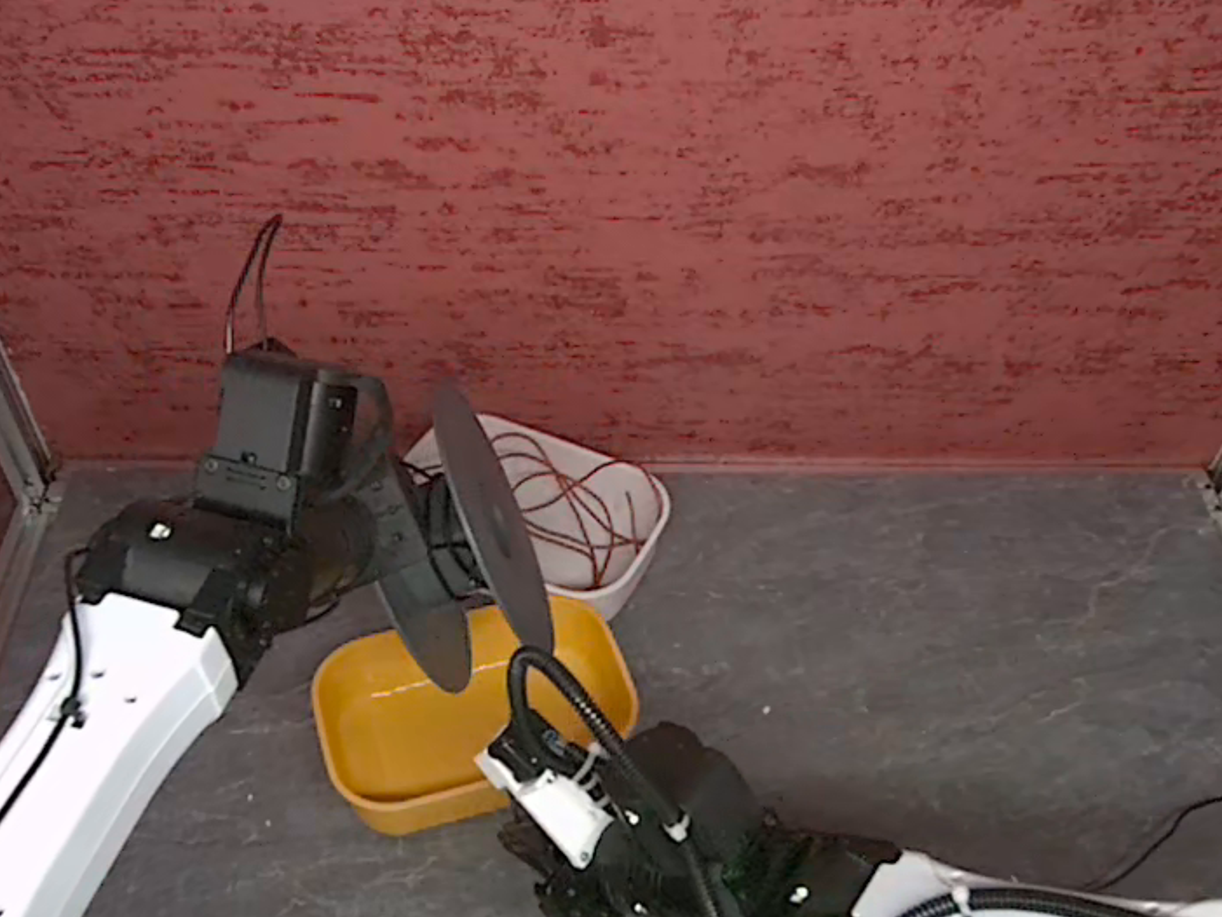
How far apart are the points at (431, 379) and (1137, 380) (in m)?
0.660
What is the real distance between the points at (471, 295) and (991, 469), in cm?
54.7
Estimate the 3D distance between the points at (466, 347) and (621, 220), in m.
0.198
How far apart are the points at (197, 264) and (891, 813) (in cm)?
74.3
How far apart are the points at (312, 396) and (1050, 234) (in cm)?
72.6
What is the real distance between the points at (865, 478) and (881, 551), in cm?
9.8
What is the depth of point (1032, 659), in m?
1.095
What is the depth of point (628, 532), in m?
1.155
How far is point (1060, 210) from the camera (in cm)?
104.0
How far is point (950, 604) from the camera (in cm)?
115.4
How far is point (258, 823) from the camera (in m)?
1.002
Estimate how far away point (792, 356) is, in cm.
115.7
